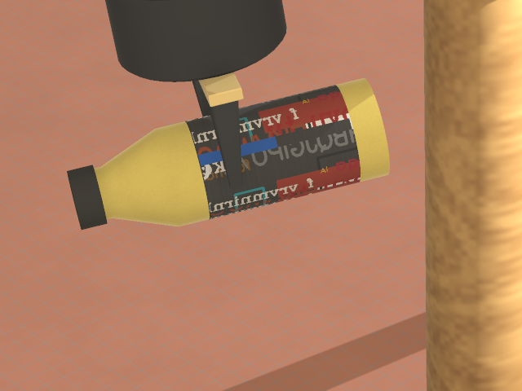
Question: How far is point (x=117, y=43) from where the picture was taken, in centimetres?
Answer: 101.8 cm

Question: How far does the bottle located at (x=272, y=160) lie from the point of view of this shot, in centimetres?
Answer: 104.5 cm

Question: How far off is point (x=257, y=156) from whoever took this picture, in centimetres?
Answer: 104.4 cm

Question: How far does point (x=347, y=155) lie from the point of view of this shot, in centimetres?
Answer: 105.1 cm

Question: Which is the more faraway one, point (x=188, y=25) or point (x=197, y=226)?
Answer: Point (x=197, y=226)

